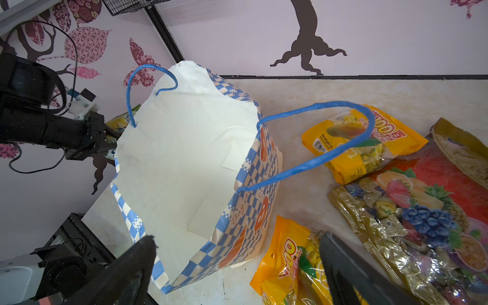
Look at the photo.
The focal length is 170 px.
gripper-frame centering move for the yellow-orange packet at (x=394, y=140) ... Right 29.7cm, then down 4.9cm
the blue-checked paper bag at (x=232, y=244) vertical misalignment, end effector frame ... Down 8.4cm
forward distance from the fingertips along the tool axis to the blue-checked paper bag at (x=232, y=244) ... 5.7cm
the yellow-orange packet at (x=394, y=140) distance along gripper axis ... 22.3cm
